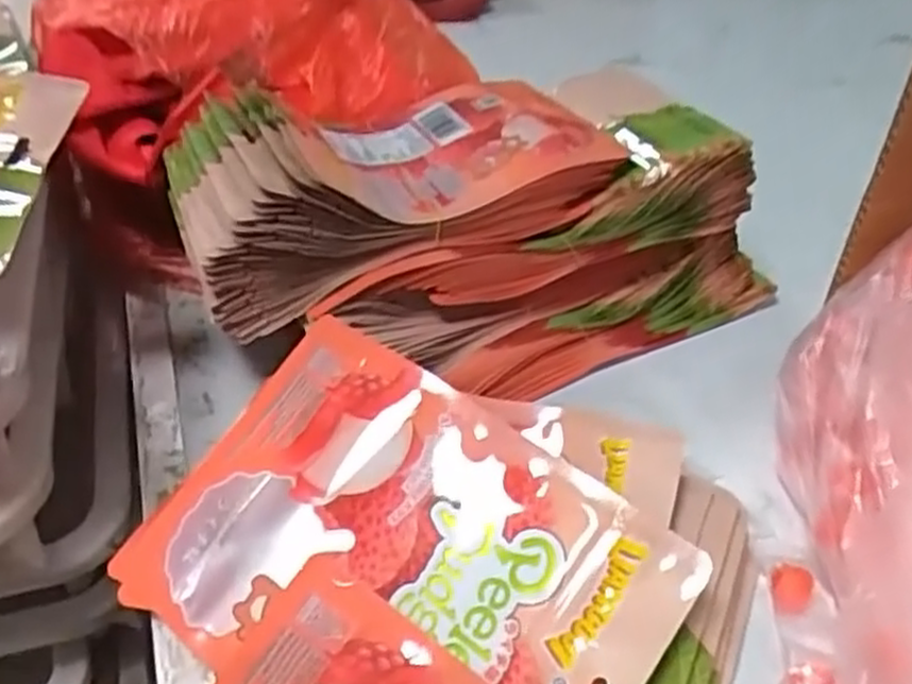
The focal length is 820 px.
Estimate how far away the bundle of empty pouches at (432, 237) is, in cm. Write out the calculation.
Edge pixels: (171, 209), (752, 198)
True span ≈ 37.6 cm
Span in the image = √((752 − 171)² + (209 − 198)²) = 581 px
Distance = focal length × true span / span in the image = 820 × 37.6 / 581 = 53.1 cm
